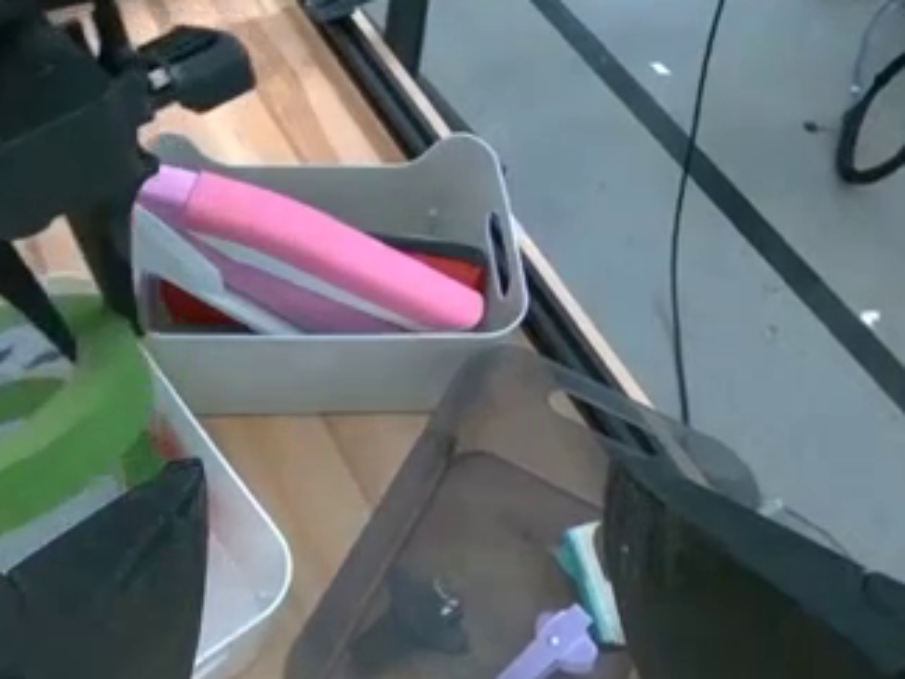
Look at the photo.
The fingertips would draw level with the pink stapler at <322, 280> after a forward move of 31.2 centimetres.
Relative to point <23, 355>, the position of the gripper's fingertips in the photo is lower.
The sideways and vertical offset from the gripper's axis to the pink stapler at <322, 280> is 1.6 centimetres to the left and 6.8 centimetres down.
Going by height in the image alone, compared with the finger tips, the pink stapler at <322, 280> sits higher.
